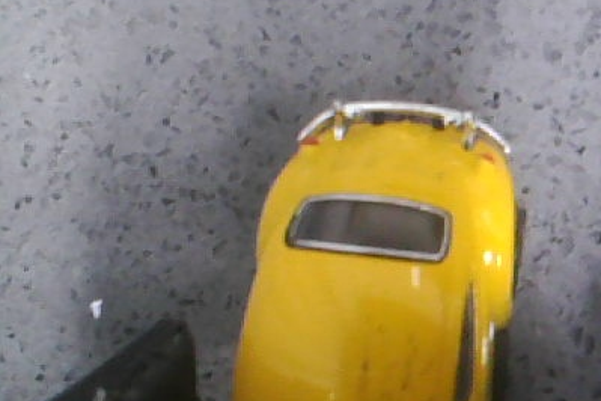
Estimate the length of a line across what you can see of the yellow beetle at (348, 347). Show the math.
Real size ≈ 3.9 cm
Opposite edges: (242, 338), (494, 360)
Apparent size = √((494 − 242)² + (360 − 338)²) = 253 px
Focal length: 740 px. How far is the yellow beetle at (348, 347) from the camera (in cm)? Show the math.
Distance = focal length × real size ÷ apparent size = 740 × 3.9 ÷ 253 = 11.4 cm
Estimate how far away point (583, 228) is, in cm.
13.9
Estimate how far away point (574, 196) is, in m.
0.139
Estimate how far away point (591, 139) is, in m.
0.140
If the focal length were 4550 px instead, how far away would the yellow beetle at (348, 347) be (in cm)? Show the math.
Distance = focal length × real size ÷ apparent size = 4550 × 3.9 ÷ 253 = 70.1 cm
